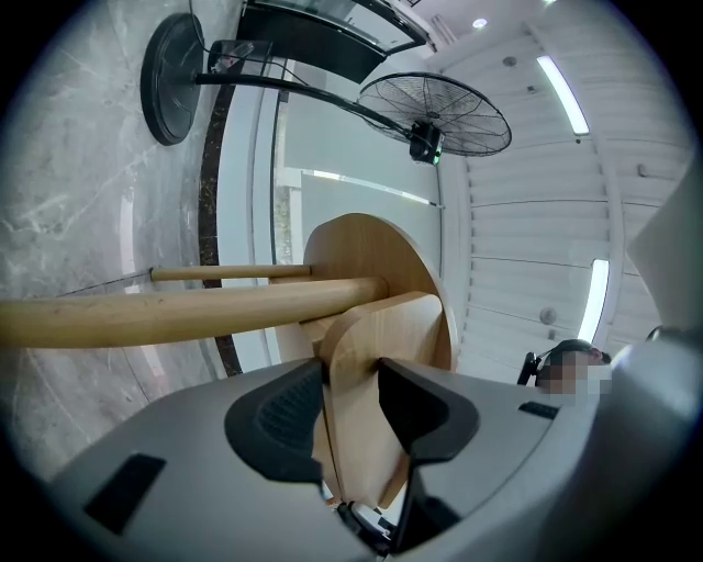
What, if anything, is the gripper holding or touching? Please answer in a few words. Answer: A light wooden furniture part, apparently between its jaws.
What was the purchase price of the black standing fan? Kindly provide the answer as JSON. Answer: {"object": "black standing fan", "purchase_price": null, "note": "The price cannot be determined from the photo."}
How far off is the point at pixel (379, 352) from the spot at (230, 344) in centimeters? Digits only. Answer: 106.2
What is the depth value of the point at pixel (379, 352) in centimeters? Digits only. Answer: 11.1
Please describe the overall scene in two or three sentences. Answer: The photo, which appears rotated sideways, shows a gripper with black jaws close to a piece of light wooden furniture with rounded legs. An indoor space with a glossy grey marble-like floor, a black standing fan and a white ceiling with bright strip lights is visible beyond it. A person wearing a dark cap, whose face is pixelated, appears near the right side.
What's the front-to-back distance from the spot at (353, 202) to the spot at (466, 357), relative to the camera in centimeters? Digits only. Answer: 103.1
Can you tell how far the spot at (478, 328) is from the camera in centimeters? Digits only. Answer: 226.1
